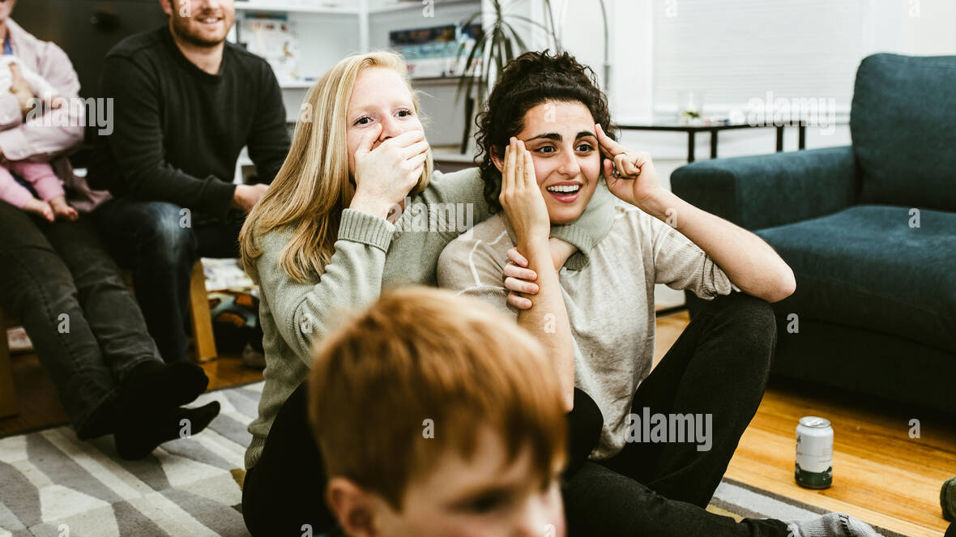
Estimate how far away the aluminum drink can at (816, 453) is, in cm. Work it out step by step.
Endpoints: (815, 416), (813, 489)
Real span ≈ 14.6 cm
Apparent span = √((815 − 813)² + (489 − 416)²) = 73 px
Focal length ≈ 940 px
Distance = focal length × real span ÷ apparent span = 940 × 14.6 ÷ 73 = 188.0 cm
